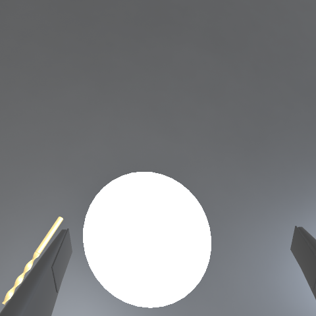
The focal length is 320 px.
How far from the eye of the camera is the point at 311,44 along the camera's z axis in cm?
37.8

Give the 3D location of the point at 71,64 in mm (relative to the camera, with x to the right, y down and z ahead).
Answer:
(-68, -73, 252)

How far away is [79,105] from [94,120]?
1.6 centimetres

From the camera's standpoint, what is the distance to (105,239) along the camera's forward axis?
20.0 centimetres

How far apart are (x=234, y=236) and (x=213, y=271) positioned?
0.106 ft

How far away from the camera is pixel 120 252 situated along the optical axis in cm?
20.0

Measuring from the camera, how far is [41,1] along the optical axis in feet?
0.881

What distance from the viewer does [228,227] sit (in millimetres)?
238

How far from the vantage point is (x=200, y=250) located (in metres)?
0.207

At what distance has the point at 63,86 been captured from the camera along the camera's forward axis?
241mm

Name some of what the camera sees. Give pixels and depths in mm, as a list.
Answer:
- bowl [147,239]: 209 mm

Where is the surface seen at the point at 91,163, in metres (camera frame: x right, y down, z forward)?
(-0.047, 0.004, 0.223)

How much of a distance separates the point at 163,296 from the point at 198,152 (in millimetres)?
114

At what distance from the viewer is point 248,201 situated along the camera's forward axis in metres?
0.254

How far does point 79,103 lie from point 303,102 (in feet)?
0.744
